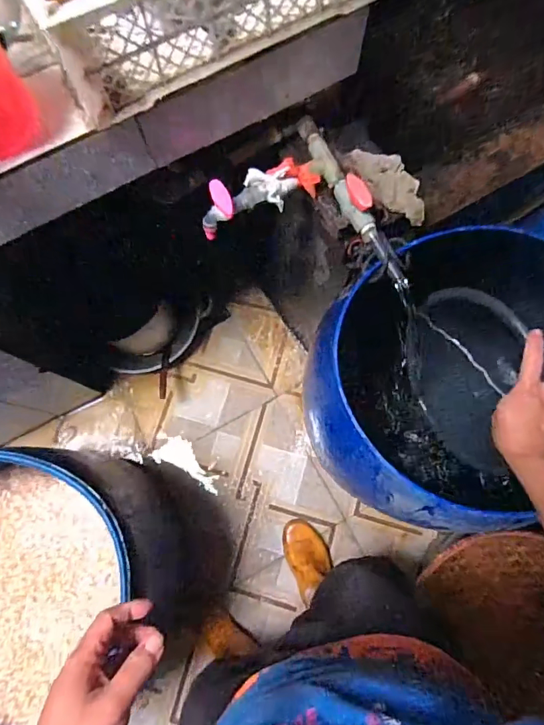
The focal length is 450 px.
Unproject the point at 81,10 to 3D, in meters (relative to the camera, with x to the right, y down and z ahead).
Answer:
(-0.176, -0.326, 0.418)

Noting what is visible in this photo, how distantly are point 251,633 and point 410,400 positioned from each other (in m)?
0.79

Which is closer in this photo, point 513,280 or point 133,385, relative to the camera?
point 513,280

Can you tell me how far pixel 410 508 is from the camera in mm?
624

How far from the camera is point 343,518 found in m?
1.27

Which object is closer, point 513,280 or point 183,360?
point 513,280

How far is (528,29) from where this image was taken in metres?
1.35

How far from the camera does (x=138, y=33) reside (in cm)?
46.7

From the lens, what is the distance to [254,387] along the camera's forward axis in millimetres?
1372

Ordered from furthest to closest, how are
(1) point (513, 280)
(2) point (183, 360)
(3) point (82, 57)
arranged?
(2) point (183, 360)
(1) point (513, 280)
(3) point (82, 57)

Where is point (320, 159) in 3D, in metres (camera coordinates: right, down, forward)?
(0.074, -0.309, 0.687)

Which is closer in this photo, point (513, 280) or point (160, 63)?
point (160, 63)

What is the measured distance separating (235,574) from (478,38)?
5.921ft

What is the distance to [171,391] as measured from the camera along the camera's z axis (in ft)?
4.41

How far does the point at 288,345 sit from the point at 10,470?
80.2cm

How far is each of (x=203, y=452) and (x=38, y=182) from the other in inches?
36.33

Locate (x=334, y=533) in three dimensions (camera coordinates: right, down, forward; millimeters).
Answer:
(174, 477, 1259)

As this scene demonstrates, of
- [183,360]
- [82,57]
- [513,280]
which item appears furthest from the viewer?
[183,360]

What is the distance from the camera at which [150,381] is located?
1.34m

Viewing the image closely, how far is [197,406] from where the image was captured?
135.8cm

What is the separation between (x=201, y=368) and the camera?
1.37 m

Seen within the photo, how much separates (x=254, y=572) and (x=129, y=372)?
669 millimetres

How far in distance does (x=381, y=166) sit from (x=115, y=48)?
42.0cm
